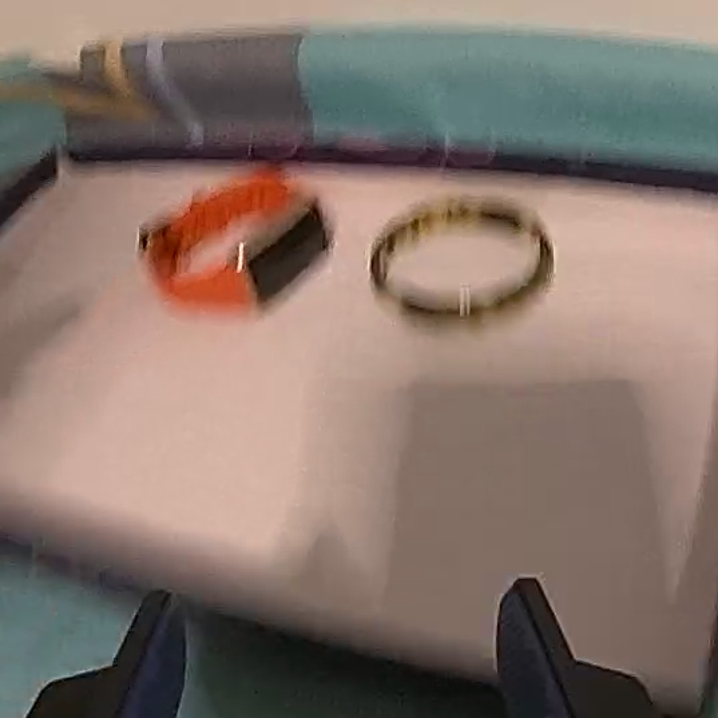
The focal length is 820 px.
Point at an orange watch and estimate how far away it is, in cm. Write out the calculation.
Location: (290, 238)
Edge pixels: (164, 292), (313, 196)
Size in the image = √((313 - 164)² + (292 - 196)²) = 177 px
Actual size ≈ 6.1 cm
Depth = focal length × actual size / size in the image = 820 × 6.1 / 177 = 28.3 cm
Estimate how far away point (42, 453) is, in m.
0.250
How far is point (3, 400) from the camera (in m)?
0.273
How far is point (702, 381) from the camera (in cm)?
22.0
